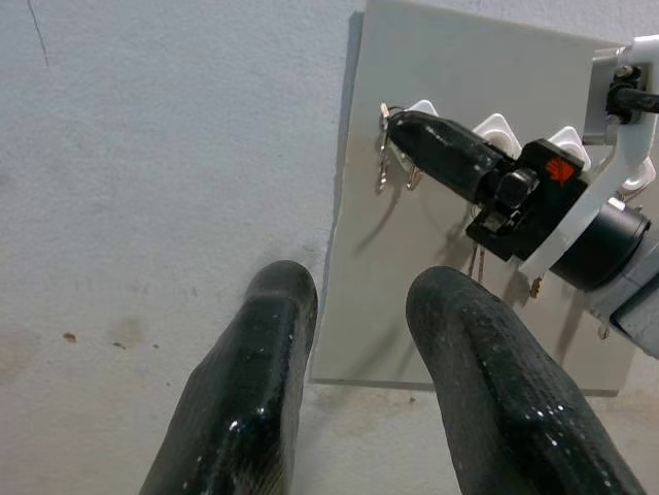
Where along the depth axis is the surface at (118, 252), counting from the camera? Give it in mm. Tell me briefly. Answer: Seen from the camera, the surface at (118, 252) lies at a depth of 304 mm.
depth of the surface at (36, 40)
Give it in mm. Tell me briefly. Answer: The surface at (36, 40) lies at roughly 268 mm from the camera.
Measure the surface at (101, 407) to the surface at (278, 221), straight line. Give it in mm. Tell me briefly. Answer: Between the surface at (101, 407) and the surface at (278, 221), the distance is 203 mm.
